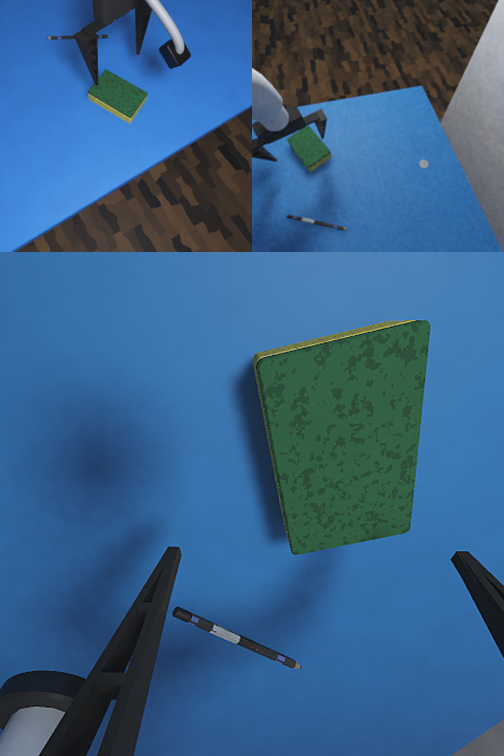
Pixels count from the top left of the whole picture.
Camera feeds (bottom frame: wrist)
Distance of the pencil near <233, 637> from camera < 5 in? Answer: No.
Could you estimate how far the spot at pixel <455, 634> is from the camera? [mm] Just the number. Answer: 261
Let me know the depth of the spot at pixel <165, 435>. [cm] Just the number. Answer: 15.1
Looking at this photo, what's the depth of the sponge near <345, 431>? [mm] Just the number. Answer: 123
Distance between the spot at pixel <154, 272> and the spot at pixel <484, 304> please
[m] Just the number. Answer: 0.142
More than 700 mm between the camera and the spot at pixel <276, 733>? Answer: No.
